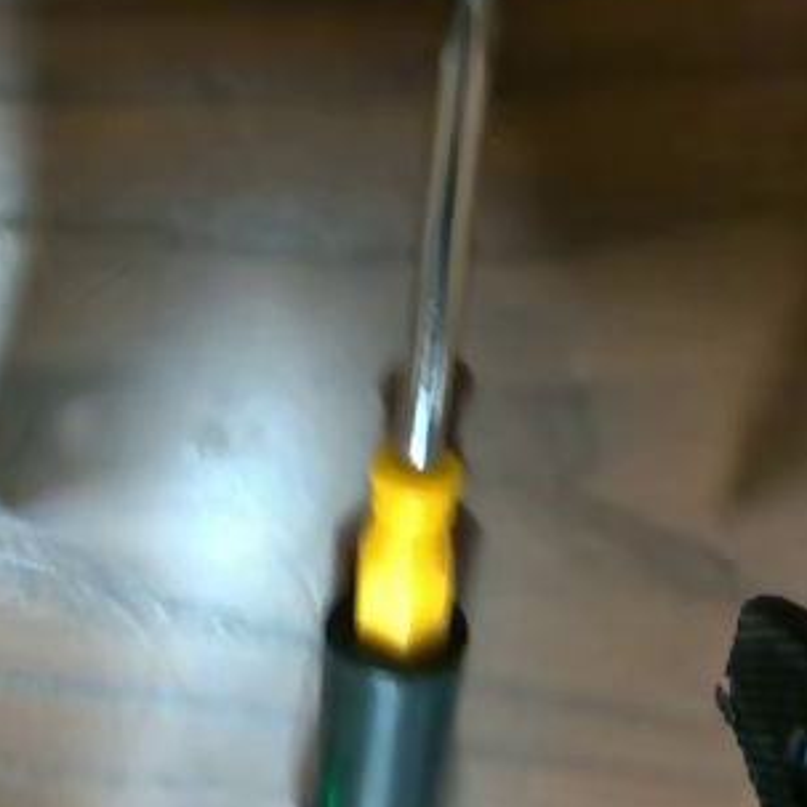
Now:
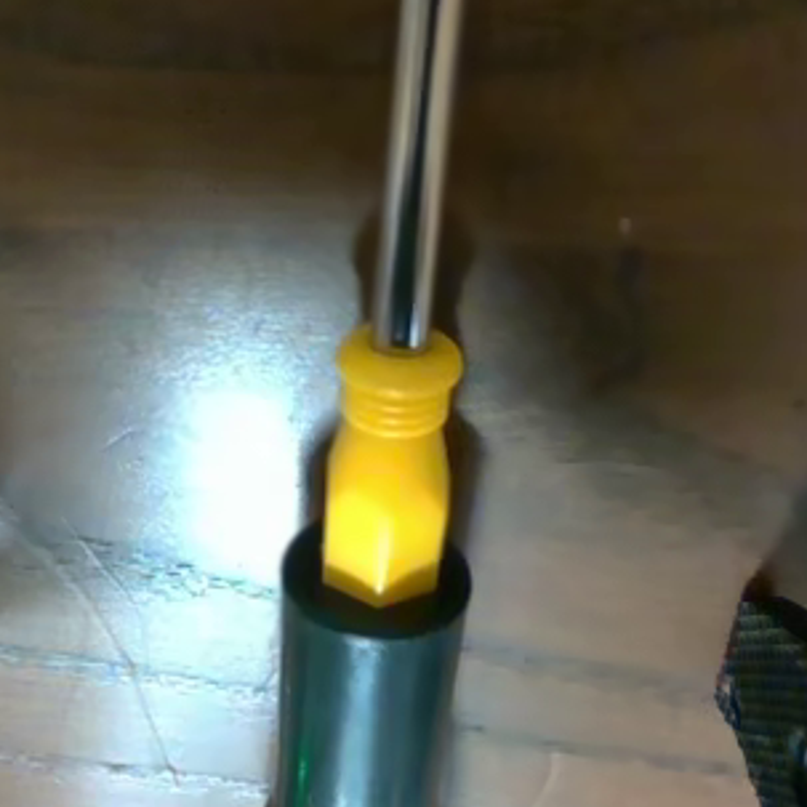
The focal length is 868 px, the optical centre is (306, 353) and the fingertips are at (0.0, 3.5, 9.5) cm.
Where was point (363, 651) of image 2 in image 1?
[387, 689]
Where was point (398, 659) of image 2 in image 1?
[415, 695]
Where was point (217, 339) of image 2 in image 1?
[267, 449]
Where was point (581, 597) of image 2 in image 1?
[556, 644]
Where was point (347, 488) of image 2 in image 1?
[375, 563]
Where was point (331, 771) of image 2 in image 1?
[361, 782]
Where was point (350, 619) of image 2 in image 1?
[378, 665]
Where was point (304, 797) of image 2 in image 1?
[339, 803]
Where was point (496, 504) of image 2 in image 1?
[489, 575]
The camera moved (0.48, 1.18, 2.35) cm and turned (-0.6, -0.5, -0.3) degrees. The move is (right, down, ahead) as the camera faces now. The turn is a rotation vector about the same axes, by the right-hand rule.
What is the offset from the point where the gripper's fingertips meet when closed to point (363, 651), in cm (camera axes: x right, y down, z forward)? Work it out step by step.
Same point in image 1: (387, 689)
Lens distortion: small
Corrected for the turn = (387, 689) rotated by (0.6, 0.5, 0.3) degrees = (393, 679)
Shift in x = 393 - 363 = 30 px
Pixels from centre = 393 - 306 = 87 px
Depth = (focal length · move right - pixels from centre · move ahead) / shift = (868 · 0.48 - 87 · 2.35) / 30 = (416.64 - 204.45) / 30 = 212.19 / 30 = 7.1 cm
Right of the camera = (x - centre x) · depth / focal length = (363 - 306) · 7.1 / 868 = 0.5 cm
Down from the camera = (y - centre y) · depth / focal length = (651 - 353) · 7.1 / 868 = 2.4 cm
From the fingertips = (right, down, depth) - fingertips = (0.5, 2.4, 7.1) - (0.0, 3.5, 9.5) = (0.5, -1.1, -2.4) cm
Would the fingertips close on that exact spot? no
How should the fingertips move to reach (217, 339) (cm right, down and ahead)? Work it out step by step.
Same point in image 1: (267, 449)
Lens distortion: small
Corrected for the turn = (267, 449) rotated by (0.6, 0.5, 0.3) degrees = (274, 440)
Shift in y = 440 - 339 = 101 px
Pixels from centre = 440 - 353 = 87 px
Depth = (focal length · move down - pixels from centre · move ahead) / shift = (868 · 1.18 - 87 · 2.35) / 101 = (1024.24 - 204.45) / 101 = 819.79 / 101 = 8.1 cm
Right of the camera = (x - centre x) · depth / focal length = (217 - 306) · 8.1 / 868 = -0.8 cm
Down from the camera = (y - centre y) · depth / focal length = (339 - 353) · 8.1 / 868 = -0.1 cm
From the fingertips = (right, down, depth) - fingertips = (-0.8, -0.1, 8.1) - (0.0, 3.5, 9.5) = (-0.8, -3.6, -1.4) cm
Would the fingertips close on that exact spot? no
